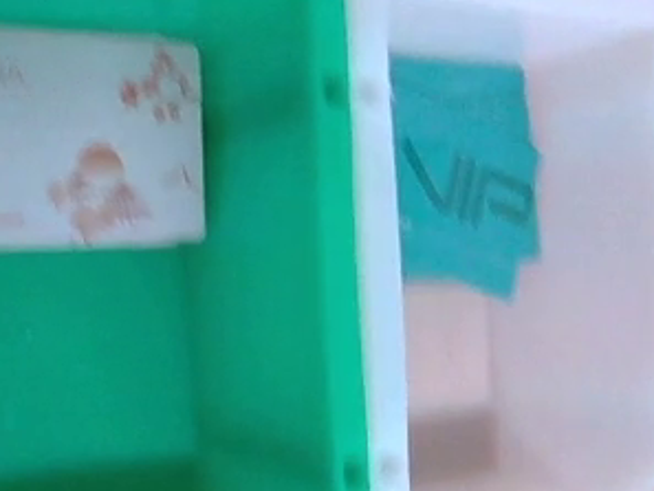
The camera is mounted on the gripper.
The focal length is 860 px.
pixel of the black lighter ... No black lighter in view.
distance from camera to the point at (395, 419) ... 21 centimetres.
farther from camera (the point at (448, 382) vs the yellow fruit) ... Not in view.
pixel of the teal credit card ... (463, 175)
the point at (483, 483) range from camera ... 31 centimetres.
pixel of the white credit card ... (20, 137)
